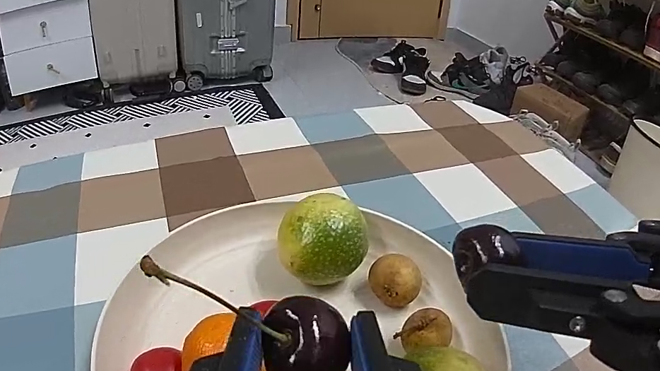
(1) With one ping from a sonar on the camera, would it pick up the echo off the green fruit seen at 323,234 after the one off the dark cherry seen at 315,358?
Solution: Yes
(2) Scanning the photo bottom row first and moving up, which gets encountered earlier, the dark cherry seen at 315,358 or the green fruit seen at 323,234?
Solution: The dark cherry
